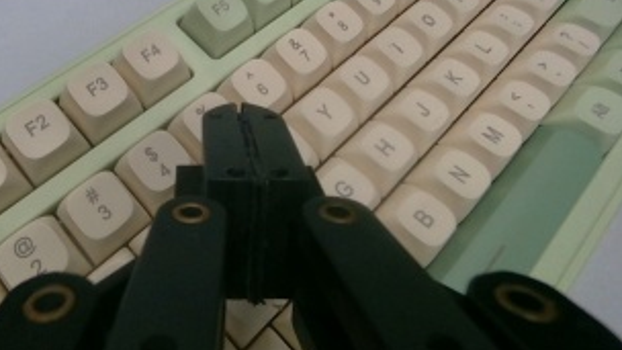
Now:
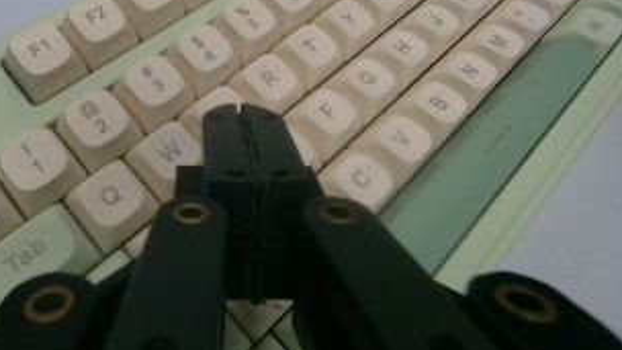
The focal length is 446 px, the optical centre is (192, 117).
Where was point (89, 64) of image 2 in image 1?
[31, 179]
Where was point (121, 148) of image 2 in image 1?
hidden
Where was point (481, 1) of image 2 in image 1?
[474, 82]
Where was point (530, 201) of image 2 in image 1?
hidden
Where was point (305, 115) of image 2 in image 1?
hidden
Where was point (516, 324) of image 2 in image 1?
on the gripper
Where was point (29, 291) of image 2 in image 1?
on the gripper
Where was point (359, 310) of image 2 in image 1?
on the gripper
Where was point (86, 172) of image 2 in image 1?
hidden
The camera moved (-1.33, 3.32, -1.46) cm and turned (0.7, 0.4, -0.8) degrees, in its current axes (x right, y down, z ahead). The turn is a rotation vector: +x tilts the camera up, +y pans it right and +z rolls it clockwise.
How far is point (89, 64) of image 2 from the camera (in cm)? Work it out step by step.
Same point in image 1: (31, 179)
Lens distortion: small
Without the rotation = (31, 179) rotated by (-0.7, -0.4, 0.8) degrees = (26, 182)
Disparity in y = 182 - 64 = 118 px
Pixels from centre = 182 - 117 = 65 px
Depth = (focal length · move down - pixels from centre · move ahead) / disparity = (446 · 3.32 - 65 · (-1.46)) / 118 = (1480.72 - (-94.9)) / 118 = 1575.62 / 118 = 13.4 cm
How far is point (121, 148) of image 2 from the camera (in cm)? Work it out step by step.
Same point in image 1: hidden, so can't triangulate
Depth ≈ 11.8 cm
